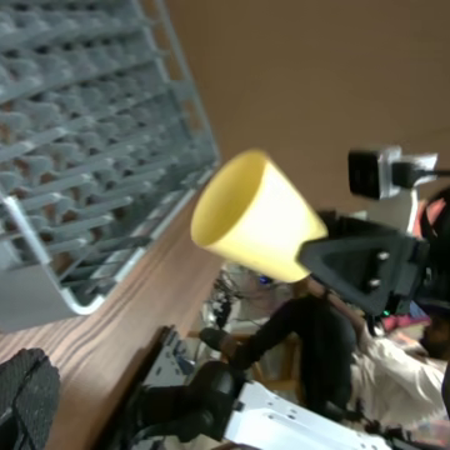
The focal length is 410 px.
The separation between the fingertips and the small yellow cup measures 6.2 inches.
